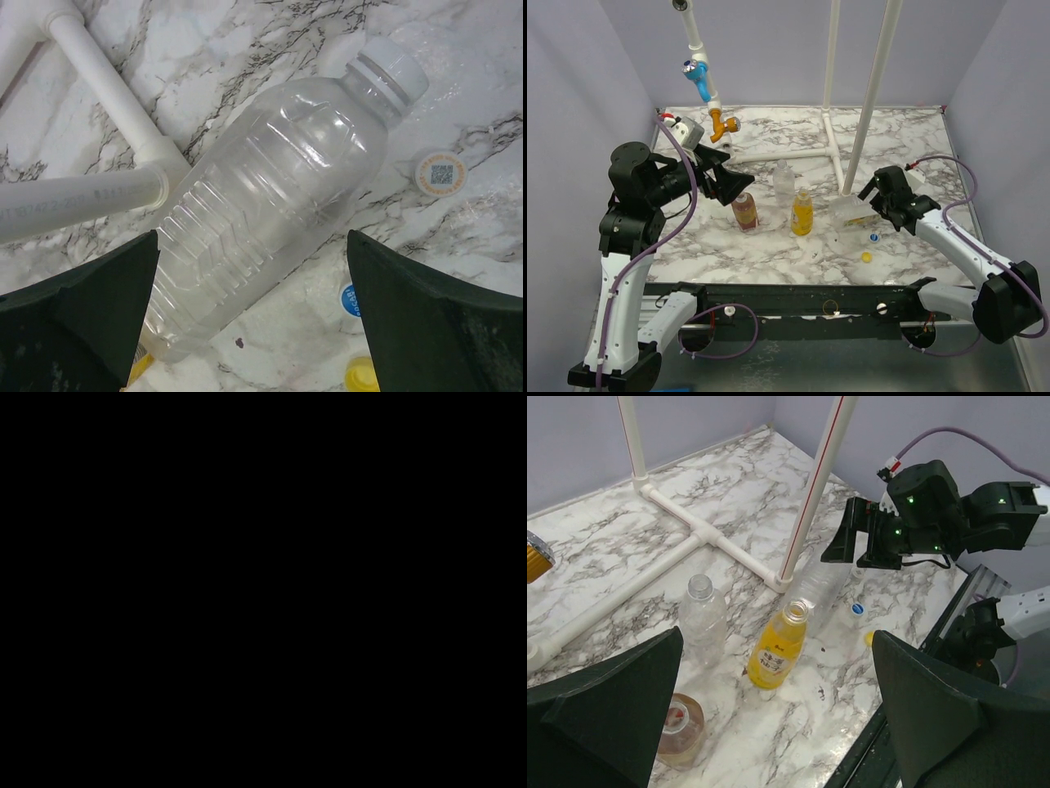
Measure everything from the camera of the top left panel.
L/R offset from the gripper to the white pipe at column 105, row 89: left: 11.6 cm
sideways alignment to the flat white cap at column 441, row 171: right: 11.3 cm
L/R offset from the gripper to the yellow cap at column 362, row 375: right: 8.0 cm
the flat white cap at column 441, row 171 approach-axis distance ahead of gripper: 5.5 cm
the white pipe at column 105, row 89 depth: 24.6 cm
